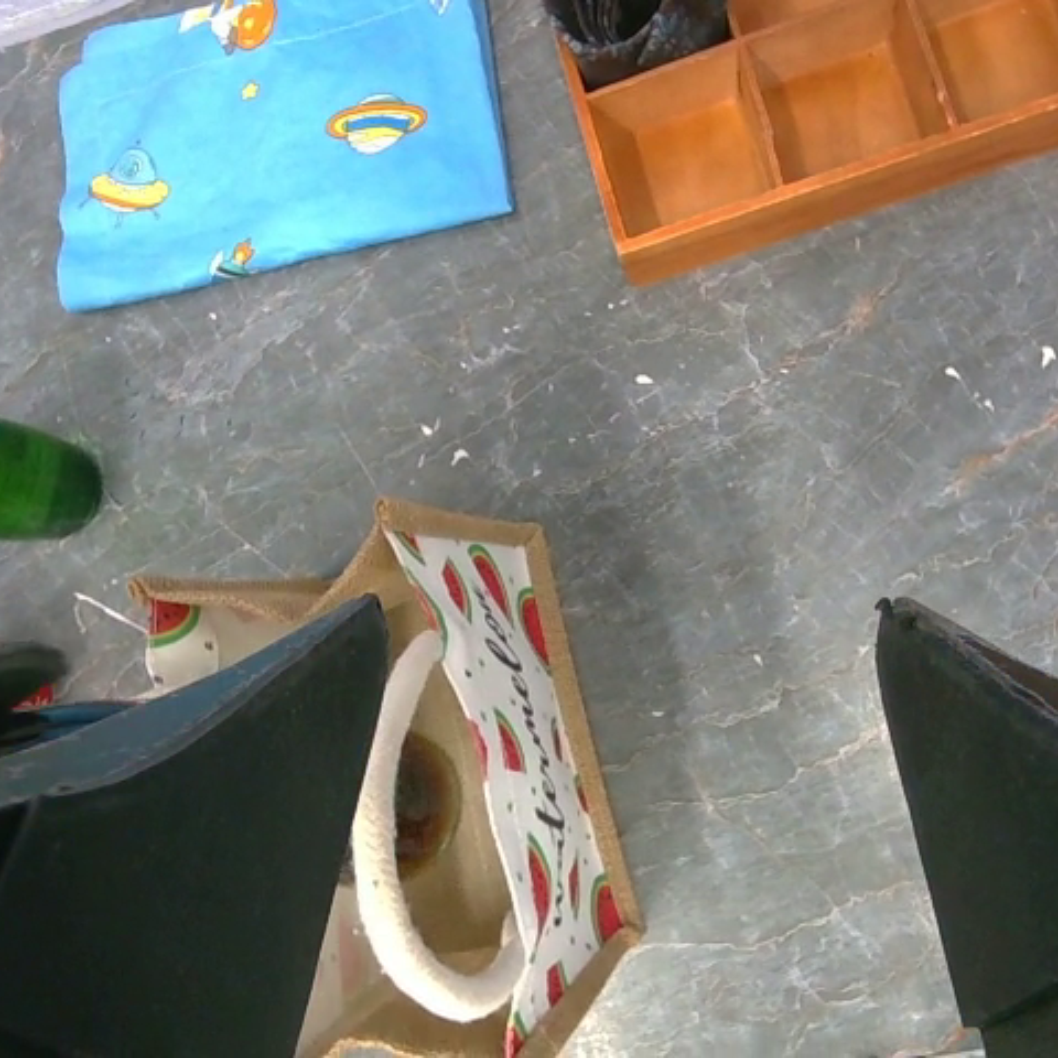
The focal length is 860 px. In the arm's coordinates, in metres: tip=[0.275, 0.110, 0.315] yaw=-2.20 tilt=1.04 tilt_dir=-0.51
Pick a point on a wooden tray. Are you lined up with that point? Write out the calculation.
Wooden tray: pixel (843, 109)
Where the gripper would land if lowered straight down: (745, 644)
Offset right in the image ≈ 0.058 m
Offset up in the image ≈ 0.285 m
Image right, in the arm's axes = (cos(yaw), sin(yaw)) = (cos(-2.20), sin(-2.20)) = (-0.589, -0.808)
Image up, in the arm's axes = (-sin(yaw), cos(yaw)) = (0.808, -0.589)
Move = offset right · image right + offset up · image up = 0.058 · (-0.589, -0.808) + 0.285 · (0.808, -0.589) = (0.196, -0.215) m
New position = tip + move = (0.275, 0.110) + (0.196, -0.215) = (0.471, -0.105) m
Distance to move = √(0.196² + (-0.215)²) = 0.291 m
Lined up (within 0.02 m)? 0.291 ≥ 0.02, so no
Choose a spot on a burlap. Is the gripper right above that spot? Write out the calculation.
Burlap: pixel (459, 902)
Where the gripper would land if lowered straight down: (745, 644)
Offset right in the image ≈ -0.151 m
Offset up in the image ≈ -0.136 m
Image right, in the arm's axes = (cos(yaw), sin(yaw)) = (cos(-2.20), sin(-2.20)) = (-0.589, -0.808)
Image up, in the arm's axes = (-sin(yaw), cos(yaw)) = (0.808, -0.589)
Move = offset right · image right + offset up · image up = -0.151 · (-0.589, -0.808) + (-0.136) · (0.808, -0.589) = (-0.021, 0.202) m
New position = tip + move = (0.275, 0.110) + (-0.021, 0.202) = (0.254, 0.312) m
Distance to move = √((-0.021)² + 0.202²) = 0.203 m
Lined up (within 0.02 m)? 0.203 ≥ 0.02, so no
